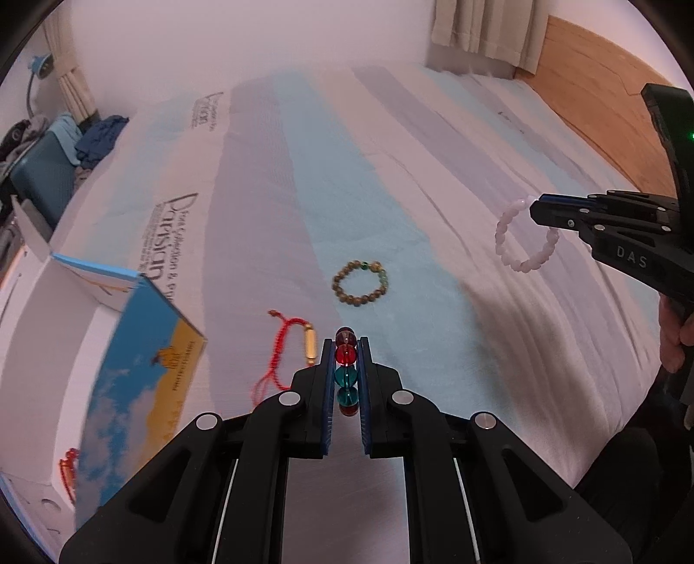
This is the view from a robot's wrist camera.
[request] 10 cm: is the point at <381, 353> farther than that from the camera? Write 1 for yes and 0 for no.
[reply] 1
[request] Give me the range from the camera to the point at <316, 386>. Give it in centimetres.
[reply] 8.9 cm.
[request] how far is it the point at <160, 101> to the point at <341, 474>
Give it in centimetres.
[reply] 122.3 cm.
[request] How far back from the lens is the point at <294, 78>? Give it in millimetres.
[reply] 715 mm.
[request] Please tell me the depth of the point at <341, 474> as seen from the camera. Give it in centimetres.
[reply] 18.5 cm.
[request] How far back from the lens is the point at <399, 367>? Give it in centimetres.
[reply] 24.2 cm.
